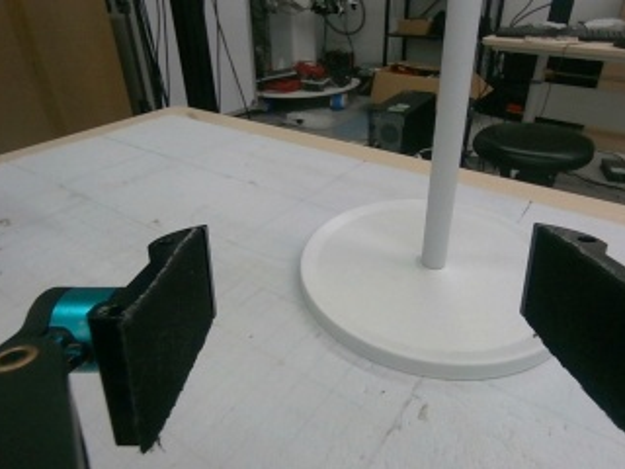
### Compute the depth difference, pixel (329, 127) minus pixel (387, 172). [cm] Tell me briefly.
226.5 centimeters farther.

### the depth at pixel (250, 178) (cm)? Tell me briefly.
Depth: 50.0 centimeters.

### For pixel (8, 321) and pixel (188, 159), which is farther from the camera? Answer in a sentence.
Pixel (188, 159), it's more distant.

### What depth does the camera see pixel (98, 331) at (cm)? Tell me briefly.
Depth: 6.4 centimeters.

